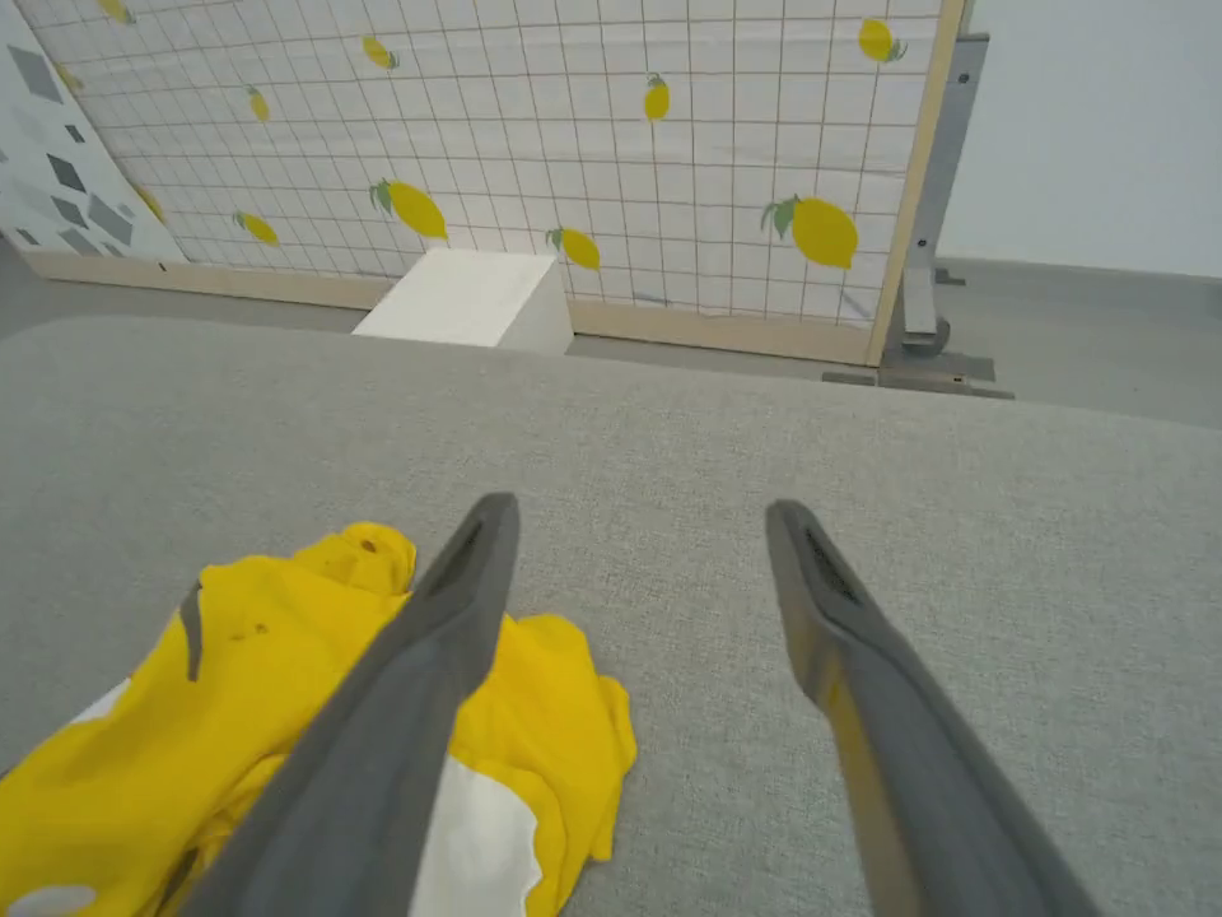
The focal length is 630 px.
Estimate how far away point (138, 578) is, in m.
0.32
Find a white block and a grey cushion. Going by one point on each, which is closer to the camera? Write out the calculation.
White block: at (475, 297), depth ≈ 87.3 cm
Grey cushion: at (1155, 581), depth ≈ 26.9 cm
Depths: 26.9 < 87.3
Answer: grey cushion
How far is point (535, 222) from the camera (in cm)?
88.5
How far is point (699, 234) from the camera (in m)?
0.82
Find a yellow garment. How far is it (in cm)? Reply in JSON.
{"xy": [96, 829], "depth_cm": 14.9}
